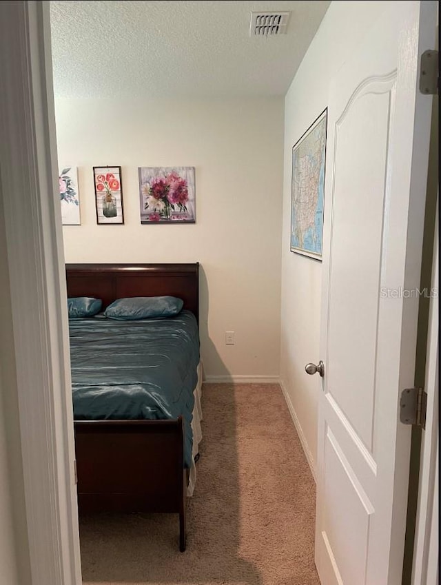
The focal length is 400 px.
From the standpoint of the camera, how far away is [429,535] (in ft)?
2.71

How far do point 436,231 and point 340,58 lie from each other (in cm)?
96

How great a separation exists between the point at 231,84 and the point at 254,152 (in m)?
1.07

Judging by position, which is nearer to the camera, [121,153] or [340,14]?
[340,14]

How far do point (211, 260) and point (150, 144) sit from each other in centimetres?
113

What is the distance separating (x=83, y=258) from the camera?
3660 mm

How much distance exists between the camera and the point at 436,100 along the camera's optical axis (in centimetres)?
77

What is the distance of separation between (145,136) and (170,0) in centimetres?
300

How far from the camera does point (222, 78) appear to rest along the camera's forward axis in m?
2.39

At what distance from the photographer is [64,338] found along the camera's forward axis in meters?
0.87

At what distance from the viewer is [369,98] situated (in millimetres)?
987

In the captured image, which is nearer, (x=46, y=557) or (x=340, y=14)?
(x=340, y=14)

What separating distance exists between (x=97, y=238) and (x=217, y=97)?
5.25 ft

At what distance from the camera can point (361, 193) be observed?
1.05m

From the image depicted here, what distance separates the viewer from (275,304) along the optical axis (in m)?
3.67

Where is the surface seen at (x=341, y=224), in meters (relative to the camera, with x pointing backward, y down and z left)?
(-1.24, -0.21, -0.37)

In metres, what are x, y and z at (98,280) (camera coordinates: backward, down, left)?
(-3.55, -0.11, 1.08)

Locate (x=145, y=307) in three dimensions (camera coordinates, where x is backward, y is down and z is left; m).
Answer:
(-3.30, 0.12, 0.62)

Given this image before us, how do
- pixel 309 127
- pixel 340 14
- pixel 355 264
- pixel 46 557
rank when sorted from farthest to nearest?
pixel 309 127
pixel 355 264
pixel 46 557
pixel 340 14

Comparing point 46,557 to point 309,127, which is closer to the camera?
point 46,557

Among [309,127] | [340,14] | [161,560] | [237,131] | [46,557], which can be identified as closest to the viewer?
[340,14]

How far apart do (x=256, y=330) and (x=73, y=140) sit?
2.32m

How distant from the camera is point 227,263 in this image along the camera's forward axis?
11.9 ft
